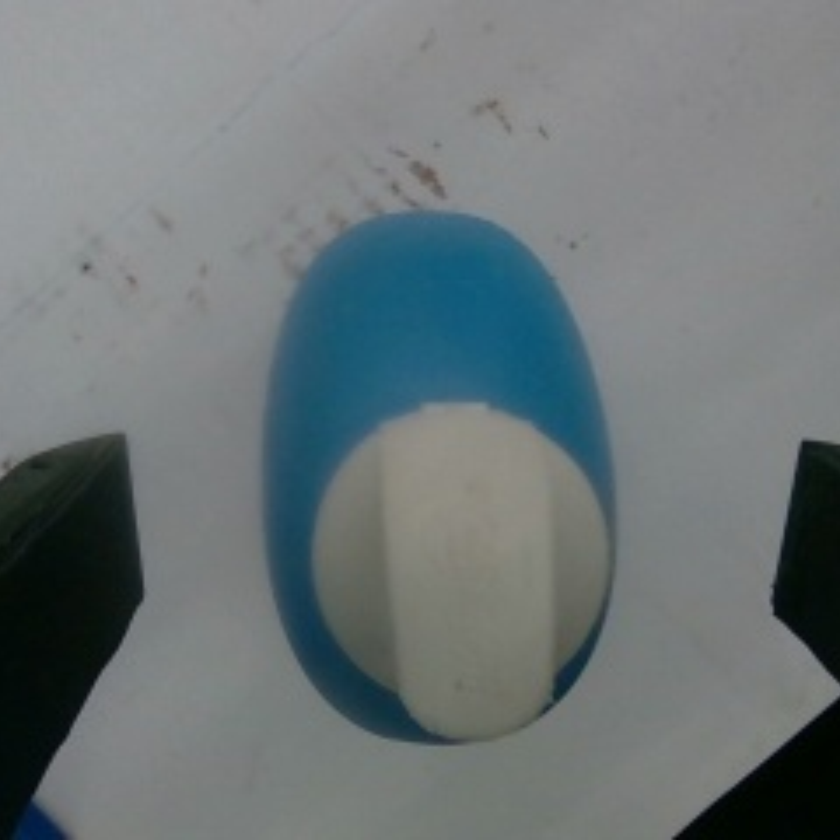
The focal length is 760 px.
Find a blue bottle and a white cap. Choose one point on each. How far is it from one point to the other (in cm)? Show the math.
Blue bottle: at (435, 446), depth ≈ 8.2 cm
White cap: at (463, 533), depth ≈ 7.5 cm
Offset across the image ≈ 0.9 cm
Depth offset = 8.2 − 7.5 = 0.7 cm
Distance = √(offset across the image² + depth offset²) = √(0.9² + 0.7²) = 1.1 cm
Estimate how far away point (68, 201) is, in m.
0.269
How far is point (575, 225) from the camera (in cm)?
27.0
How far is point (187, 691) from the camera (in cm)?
27.2
